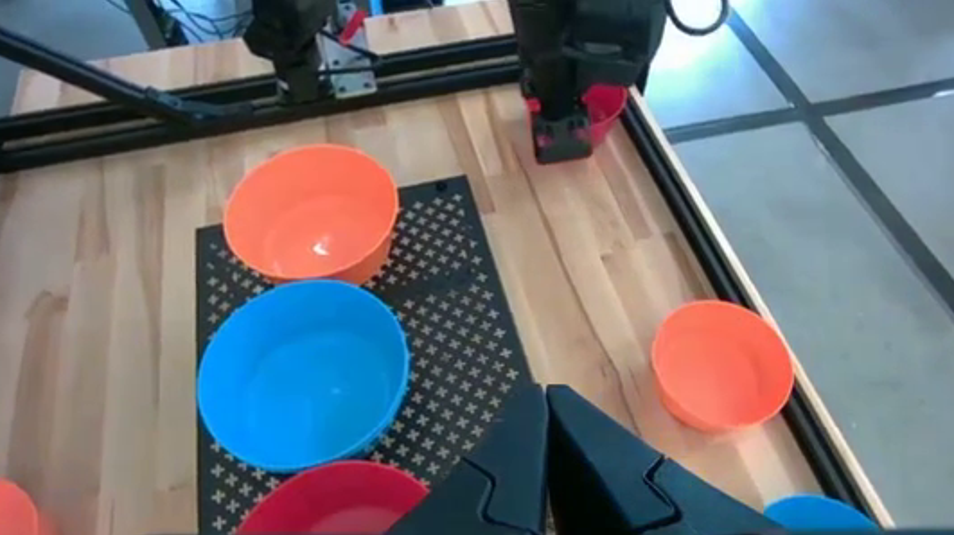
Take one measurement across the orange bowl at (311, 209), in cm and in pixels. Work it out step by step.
Actual size ≈ 11.7 cm
Edges: (225, 210), (396, 214)
Size in pixels = √((396 − 225)² + (214 − 210)²) = 171 px
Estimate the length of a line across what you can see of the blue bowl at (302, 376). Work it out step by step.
Actual size ≈ 12.0 cm
Edges: (197, 402), (407, 346)
Size in pixels = √((407 − 197)² + (402 − 346)²) = 217 px
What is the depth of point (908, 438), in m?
1.373
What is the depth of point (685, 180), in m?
0.649
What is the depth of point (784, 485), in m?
0.489
